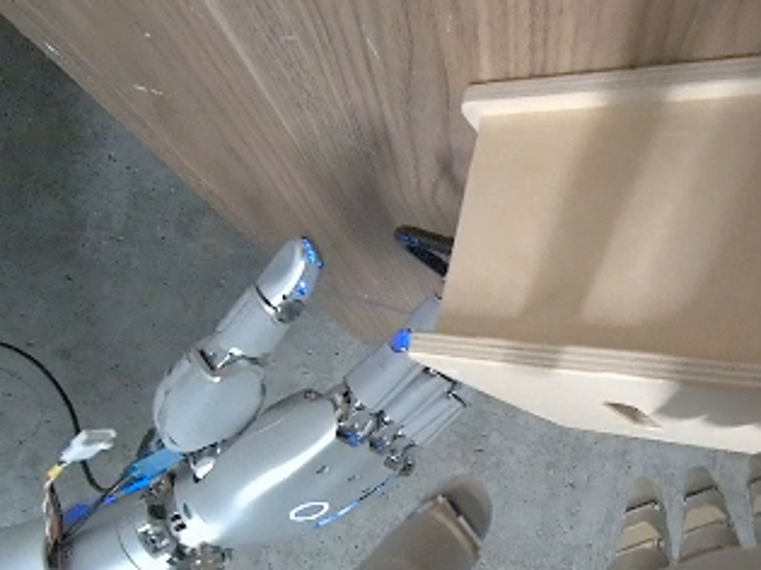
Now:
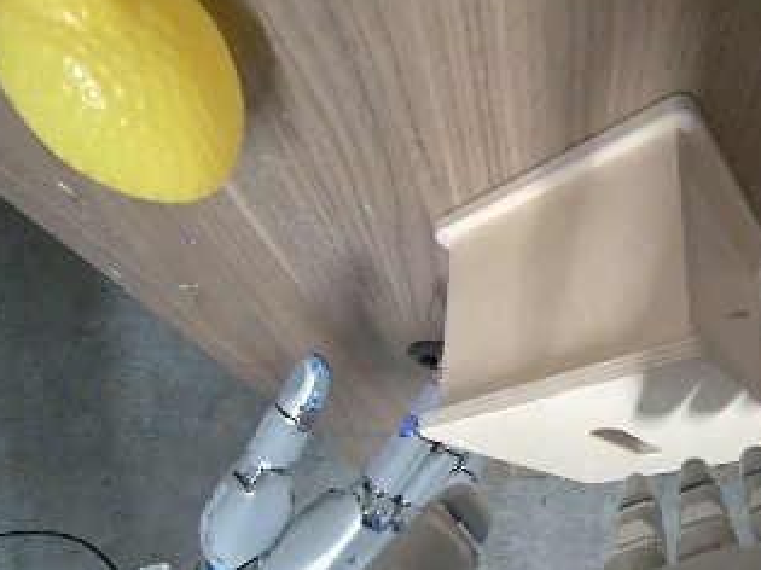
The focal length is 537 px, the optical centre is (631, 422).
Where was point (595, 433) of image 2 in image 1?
[603, 404]
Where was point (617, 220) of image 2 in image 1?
[685, 152]
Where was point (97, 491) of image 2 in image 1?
[58, 285]
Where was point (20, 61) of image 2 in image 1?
out of view
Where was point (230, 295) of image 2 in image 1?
[198, 112]
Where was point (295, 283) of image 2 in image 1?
[277, 116]
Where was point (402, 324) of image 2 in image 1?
[401, 195]
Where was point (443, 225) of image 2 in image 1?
[471, 97]
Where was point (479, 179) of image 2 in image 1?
[518, 44]
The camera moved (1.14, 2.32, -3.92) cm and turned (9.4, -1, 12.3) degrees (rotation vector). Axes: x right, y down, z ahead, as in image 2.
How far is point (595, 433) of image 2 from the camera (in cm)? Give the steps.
In image 1: (603, 404)
Lens distortion: small
With the camera's turn undone = (603, 404) rotated by (-9.4, 1, -12.3) degrees = (618, 497)
Shift in y = 497 - 433 = 64 px
Pixels from centre = 497 - 422 = 75 px
Depth = (focal length * move down - pixels from centre * move ahead) / shift = (537 * 2.32 - 75 * (-3.92)) / 64 = (1245.84 - (-294)) / 64 = 1539.84 / 64 = 24.1 cm
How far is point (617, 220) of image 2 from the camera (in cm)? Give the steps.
In image 1: (685, 152)
Lens distortion: small, but non-square pixels can throw off triangulation
Depth by eye ~ 21.4 cm
